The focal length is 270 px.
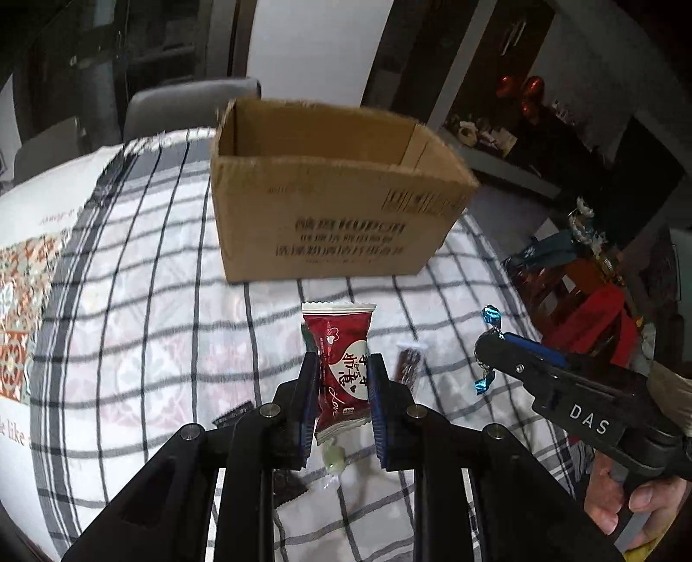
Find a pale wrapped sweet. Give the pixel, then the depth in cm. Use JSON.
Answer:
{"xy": [334, 456], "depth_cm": 19.8}

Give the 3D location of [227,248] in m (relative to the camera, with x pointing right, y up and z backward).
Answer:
(-0.103, 0.041, -0.220)

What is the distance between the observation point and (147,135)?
1.404ft

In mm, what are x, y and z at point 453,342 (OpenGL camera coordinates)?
(130, -57, -292)

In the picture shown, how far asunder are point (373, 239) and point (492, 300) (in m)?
0.219

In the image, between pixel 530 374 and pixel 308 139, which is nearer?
pixel 530 374

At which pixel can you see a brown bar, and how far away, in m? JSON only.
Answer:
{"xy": [408, 368], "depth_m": 0.247}

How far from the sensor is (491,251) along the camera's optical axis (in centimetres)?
40.7

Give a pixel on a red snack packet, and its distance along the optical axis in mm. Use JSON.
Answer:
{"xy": [340, 368], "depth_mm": 111}

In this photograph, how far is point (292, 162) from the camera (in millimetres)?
161

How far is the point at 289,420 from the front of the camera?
0.246ft

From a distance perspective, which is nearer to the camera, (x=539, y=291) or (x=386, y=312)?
(x=386, y=312)

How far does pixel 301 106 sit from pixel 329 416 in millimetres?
298

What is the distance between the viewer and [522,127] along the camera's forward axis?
179.9 centimetres

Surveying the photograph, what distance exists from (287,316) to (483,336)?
18.5cm

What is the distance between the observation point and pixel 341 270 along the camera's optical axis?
0.290m

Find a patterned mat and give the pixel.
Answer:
(21, 303)

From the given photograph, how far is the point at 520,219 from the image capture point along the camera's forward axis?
2123 millimetres

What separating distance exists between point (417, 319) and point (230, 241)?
217 mm

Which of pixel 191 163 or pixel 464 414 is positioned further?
pixel 191 163

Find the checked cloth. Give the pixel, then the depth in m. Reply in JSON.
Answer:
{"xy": [129, 311], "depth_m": 0.222}

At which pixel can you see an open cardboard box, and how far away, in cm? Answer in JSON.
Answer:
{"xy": [328, 206], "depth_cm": 20.4}

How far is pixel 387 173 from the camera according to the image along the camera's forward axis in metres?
0.183
